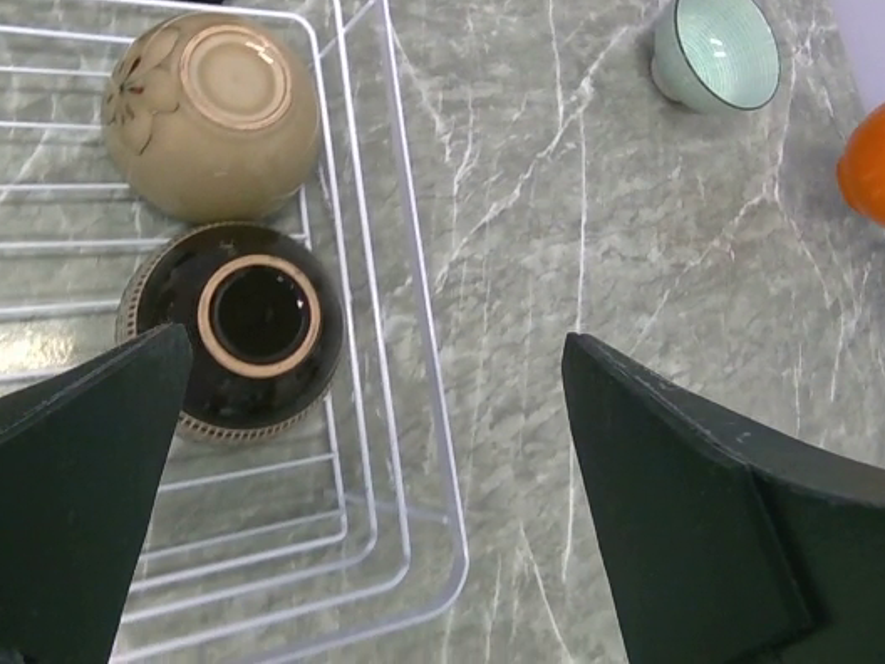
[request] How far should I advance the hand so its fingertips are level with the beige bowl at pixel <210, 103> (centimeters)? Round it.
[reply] 16 cm
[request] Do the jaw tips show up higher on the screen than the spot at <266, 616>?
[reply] yes
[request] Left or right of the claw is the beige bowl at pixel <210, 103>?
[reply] left
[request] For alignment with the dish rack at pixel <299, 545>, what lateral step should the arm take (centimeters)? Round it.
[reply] 5 cm left
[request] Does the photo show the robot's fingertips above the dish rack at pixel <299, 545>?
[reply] yes
